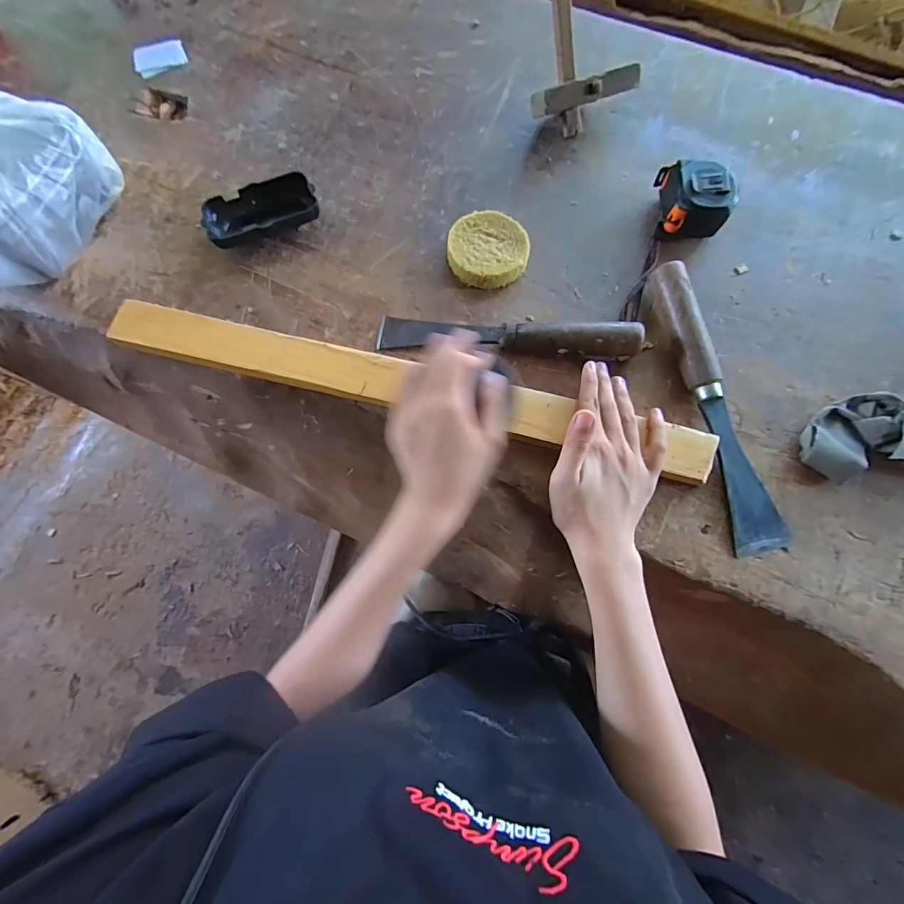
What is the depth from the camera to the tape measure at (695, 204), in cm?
42.5
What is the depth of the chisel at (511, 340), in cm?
40.0
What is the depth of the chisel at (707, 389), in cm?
38.2
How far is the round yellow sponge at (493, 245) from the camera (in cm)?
43.2
